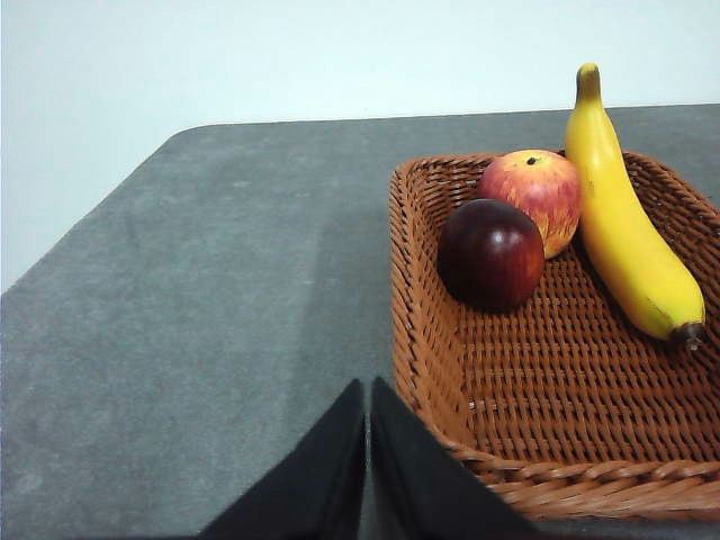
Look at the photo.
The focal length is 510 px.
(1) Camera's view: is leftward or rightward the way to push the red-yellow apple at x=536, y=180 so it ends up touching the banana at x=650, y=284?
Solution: rightward
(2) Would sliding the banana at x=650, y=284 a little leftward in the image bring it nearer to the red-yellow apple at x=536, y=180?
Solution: yes
